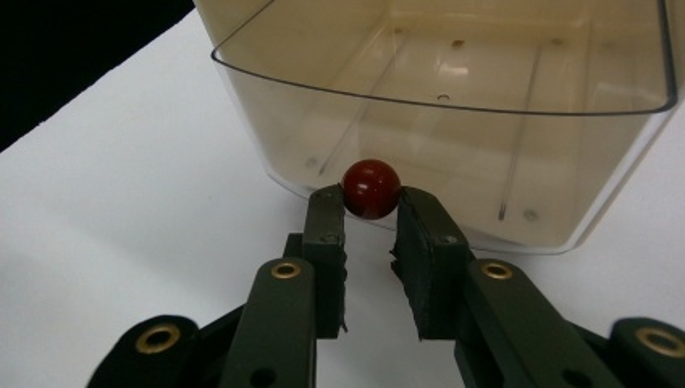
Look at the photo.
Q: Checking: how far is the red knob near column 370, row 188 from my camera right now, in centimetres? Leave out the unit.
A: 10.2
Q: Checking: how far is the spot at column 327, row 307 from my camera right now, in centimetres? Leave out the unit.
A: 7.6
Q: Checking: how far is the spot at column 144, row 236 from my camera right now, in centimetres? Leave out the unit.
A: 17.9
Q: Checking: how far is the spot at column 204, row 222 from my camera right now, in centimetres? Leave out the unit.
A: 17.9
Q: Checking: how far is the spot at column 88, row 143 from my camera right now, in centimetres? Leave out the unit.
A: 23.9
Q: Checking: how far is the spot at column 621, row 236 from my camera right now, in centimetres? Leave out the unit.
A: 13.8
